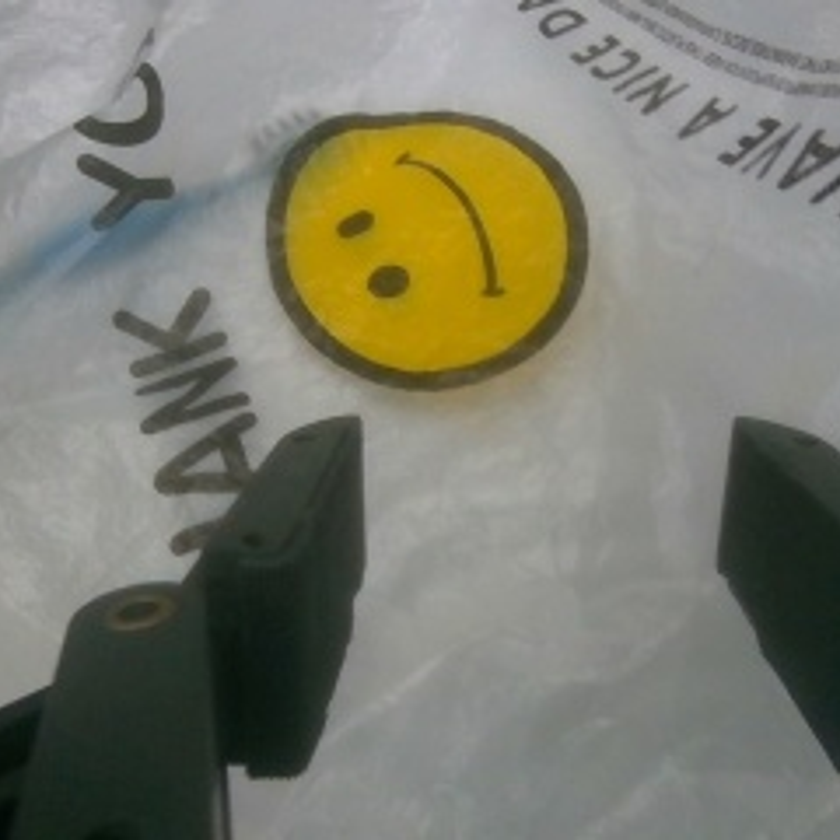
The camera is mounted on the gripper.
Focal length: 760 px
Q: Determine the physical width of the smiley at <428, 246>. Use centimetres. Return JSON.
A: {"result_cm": 9.7}
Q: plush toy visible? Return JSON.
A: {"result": false}
